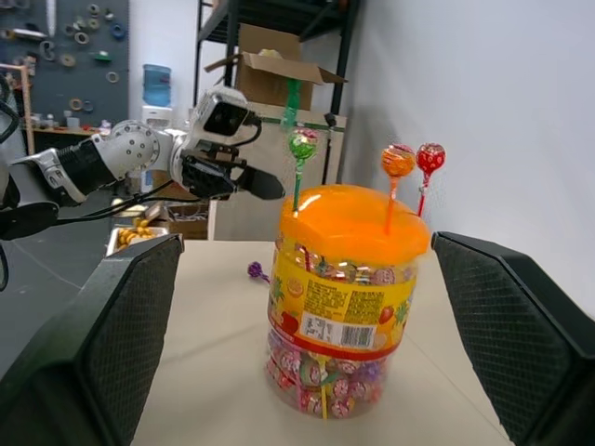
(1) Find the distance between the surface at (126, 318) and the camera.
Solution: 6.8 centimeters
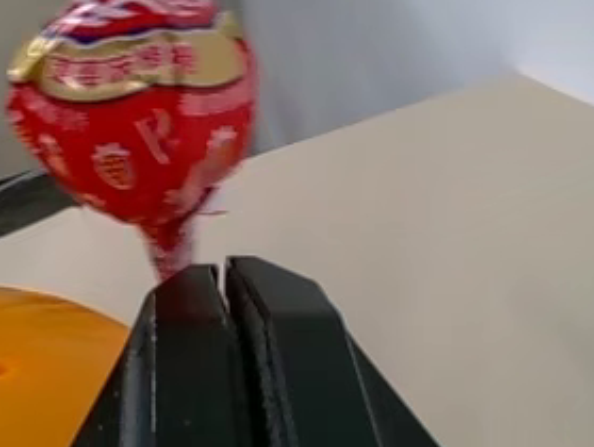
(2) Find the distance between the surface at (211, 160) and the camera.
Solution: 10.7 centimeters
